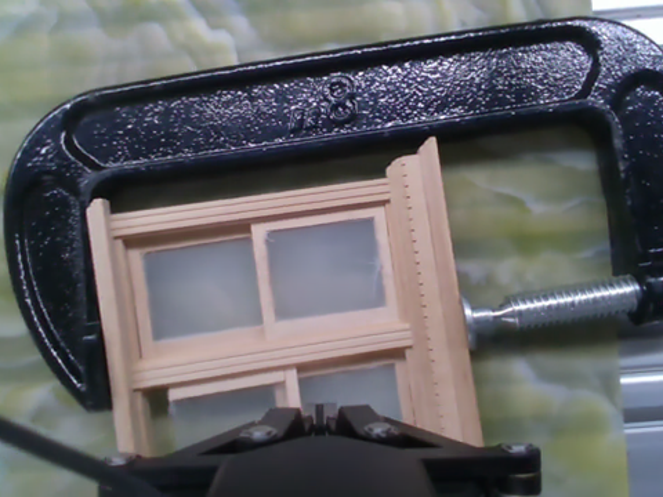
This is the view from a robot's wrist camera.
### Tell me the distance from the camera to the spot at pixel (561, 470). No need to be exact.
The camera is 272 mm from the spot at pixel (561, 470).

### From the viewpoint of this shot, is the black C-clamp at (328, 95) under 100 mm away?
No

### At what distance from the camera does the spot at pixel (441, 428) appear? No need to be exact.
Around 256 mm.

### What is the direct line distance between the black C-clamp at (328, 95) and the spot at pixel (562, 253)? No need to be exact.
124 mm

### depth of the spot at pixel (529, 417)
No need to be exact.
274 mm or so.

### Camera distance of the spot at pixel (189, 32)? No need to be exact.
287 mm.

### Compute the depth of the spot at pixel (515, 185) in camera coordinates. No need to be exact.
278 mm or so.

